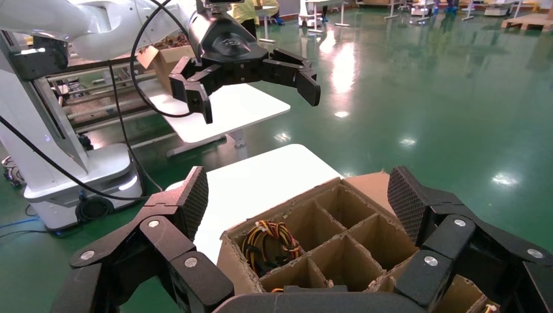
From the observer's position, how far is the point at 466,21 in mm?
6468

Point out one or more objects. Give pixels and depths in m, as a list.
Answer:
- white slab (261, 175): 1.052 m

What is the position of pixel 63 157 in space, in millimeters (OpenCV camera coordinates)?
(-1255, -12, 1643)

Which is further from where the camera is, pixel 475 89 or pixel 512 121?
pixel 475 89

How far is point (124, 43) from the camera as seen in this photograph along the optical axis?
539 millimetres

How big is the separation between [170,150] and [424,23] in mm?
6769

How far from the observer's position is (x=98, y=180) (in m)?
1.749

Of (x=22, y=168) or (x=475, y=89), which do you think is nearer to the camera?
(x=22, y=168)

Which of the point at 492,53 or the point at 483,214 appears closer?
the point at 483,214

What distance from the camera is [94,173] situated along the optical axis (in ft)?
5.859

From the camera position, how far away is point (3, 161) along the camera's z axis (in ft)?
8.289

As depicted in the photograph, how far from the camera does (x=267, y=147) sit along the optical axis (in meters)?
2.562

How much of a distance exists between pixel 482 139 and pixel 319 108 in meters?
1.533

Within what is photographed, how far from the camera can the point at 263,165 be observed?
1.106 metres

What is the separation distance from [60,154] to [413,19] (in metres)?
8.022

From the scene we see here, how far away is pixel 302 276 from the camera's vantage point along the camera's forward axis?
455mm

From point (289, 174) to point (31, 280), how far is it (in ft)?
5.230

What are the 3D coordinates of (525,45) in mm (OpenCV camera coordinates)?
(4149, -1918, 4732)
